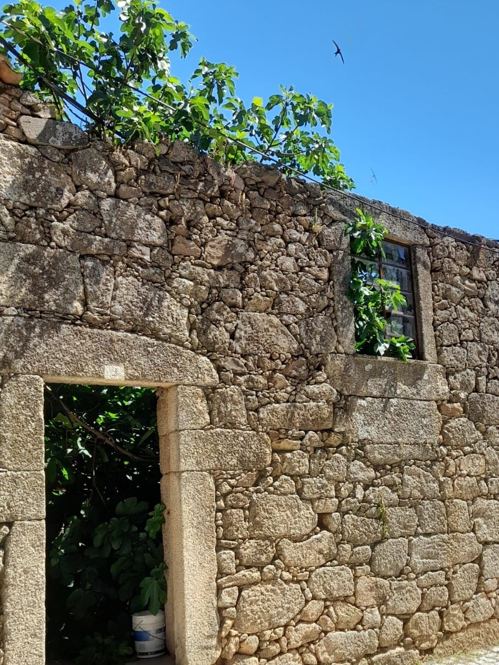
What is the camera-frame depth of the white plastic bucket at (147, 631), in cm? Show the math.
Edges: (147, 611), (147, 657)
True size across the line of sight ≈ 32.0 cm
Size in the image = 657 - 611 = 46 px
Focal length ≈ 640 px
Depth = focal length · true size / size in the image = 640 · 32.0 / 46 = 445.2 cm
